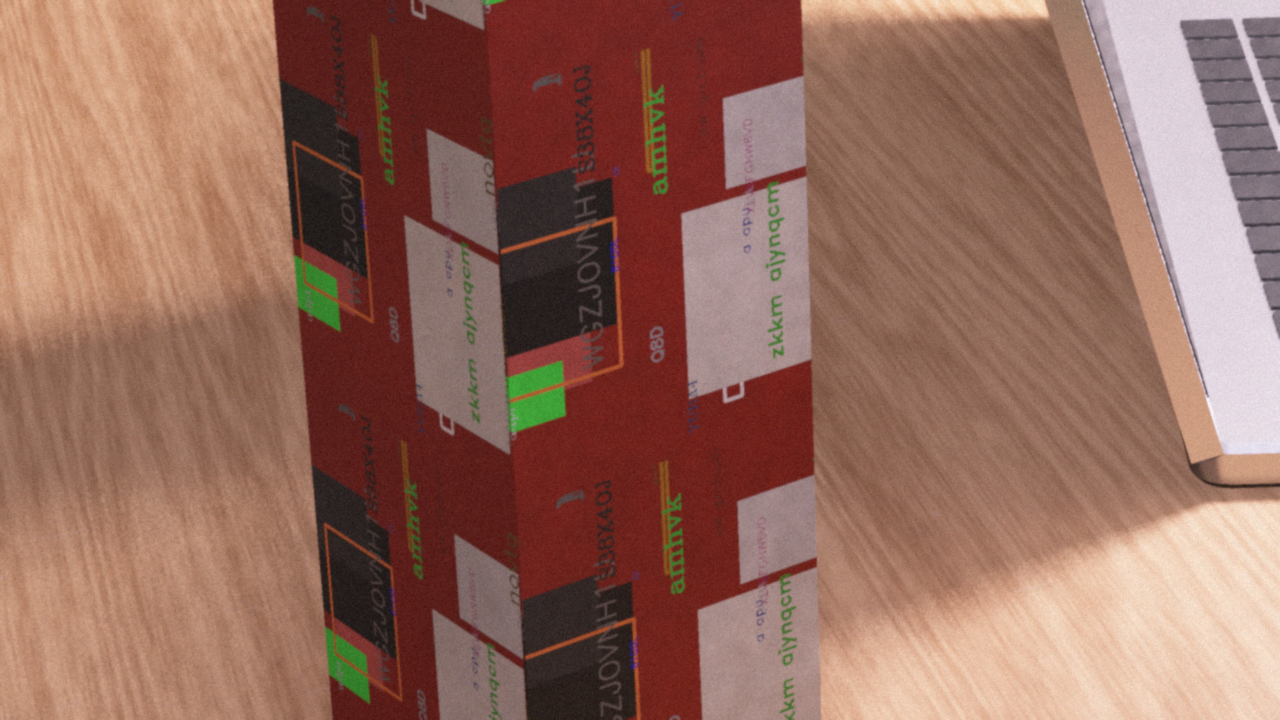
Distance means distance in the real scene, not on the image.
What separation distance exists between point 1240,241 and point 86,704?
1.159 feet

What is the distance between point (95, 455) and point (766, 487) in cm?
29.6

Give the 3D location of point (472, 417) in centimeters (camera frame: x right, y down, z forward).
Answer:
(-3.0, 1.0, 72.1)

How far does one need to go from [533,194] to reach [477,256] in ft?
0.053

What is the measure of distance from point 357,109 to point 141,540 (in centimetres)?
25.3

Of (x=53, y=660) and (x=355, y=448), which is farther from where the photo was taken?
(x=53, y=660)

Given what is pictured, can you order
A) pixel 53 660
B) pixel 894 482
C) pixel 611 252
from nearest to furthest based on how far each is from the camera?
1. pixel 611 252
2. pixel 53 660
3. pixel 894 482

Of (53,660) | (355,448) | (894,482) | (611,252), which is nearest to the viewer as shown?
(611,252)

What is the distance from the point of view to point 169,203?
1.156 meters

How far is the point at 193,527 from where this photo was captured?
958 millimetres

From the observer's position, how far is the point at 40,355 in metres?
1.058

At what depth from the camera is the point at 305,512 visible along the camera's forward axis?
37.92 inches

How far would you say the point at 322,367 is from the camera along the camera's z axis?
30.15 inches

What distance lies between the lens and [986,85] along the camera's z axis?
1.217 meters

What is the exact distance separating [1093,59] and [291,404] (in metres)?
0.237

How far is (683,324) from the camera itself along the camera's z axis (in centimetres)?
72.5

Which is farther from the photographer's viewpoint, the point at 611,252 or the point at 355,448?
the point at 355,448

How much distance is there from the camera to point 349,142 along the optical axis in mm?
732

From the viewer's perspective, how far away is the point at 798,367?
2.443 ft

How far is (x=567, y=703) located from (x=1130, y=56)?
514 millimetres

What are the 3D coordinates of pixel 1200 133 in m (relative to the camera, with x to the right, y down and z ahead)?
(0.160, -0.064, 1.138)

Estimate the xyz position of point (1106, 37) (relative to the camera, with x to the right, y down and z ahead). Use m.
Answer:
(0.124, -0.086, 1.066)
